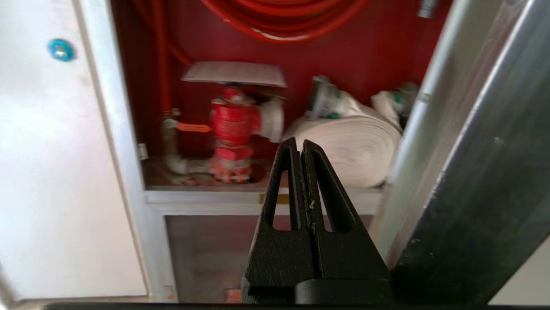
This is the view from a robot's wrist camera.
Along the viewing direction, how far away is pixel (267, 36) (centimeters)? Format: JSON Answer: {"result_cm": 54.4}
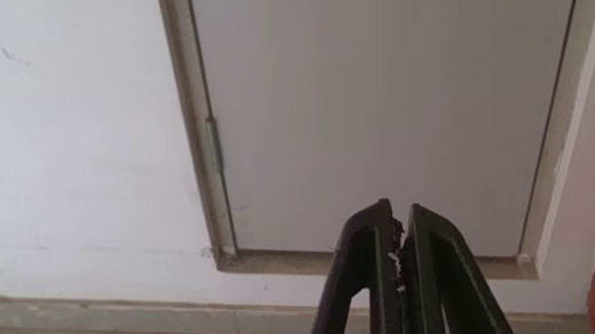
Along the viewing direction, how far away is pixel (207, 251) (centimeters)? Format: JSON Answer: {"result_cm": 131.7}
